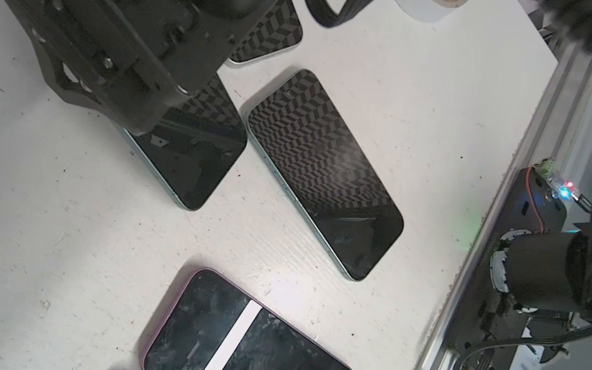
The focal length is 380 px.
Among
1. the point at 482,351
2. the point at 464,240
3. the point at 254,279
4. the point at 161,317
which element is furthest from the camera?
the point at 464,240

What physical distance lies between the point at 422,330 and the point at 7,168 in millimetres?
317

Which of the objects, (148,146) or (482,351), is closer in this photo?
(148,146)

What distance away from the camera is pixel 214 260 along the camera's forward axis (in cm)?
24.8

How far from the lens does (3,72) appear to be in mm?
202

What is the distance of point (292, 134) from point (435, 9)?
0.591ft

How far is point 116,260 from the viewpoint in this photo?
217mm

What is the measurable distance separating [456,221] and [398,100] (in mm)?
113

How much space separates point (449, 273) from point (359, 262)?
0.102 m

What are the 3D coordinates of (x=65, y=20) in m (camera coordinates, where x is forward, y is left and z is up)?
(0.115, 0.072, 0.048)

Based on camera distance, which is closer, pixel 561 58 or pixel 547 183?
pixel 547 183

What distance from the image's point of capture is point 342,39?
1.077 ft

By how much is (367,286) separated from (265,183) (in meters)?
0.111

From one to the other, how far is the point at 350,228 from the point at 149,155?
6.10 inches

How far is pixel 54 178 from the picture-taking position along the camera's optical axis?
207 mm

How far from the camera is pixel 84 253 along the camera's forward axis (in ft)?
0.685

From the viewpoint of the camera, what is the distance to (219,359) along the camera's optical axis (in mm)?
233

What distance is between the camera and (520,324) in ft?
1.184

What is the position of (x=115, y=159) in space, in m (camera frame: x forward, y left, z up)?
(0.226, 0.111, 0.014)

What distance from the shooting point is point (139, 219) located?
8.95 inches

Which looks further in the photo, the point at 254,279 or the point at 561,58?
the point at 561,58

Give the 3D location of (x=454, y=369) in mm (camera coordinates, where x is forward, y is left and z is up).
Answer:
(336, -130, -146)

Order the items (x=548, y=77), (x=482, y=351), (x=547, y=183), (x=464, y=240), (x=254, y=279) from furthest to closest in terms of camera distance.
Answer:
1. (x=548, y=77)
2. (x=547, y=183)
3. (x=464, y=240)
4. (x=482, y=351)
5. (x=254, y=279)
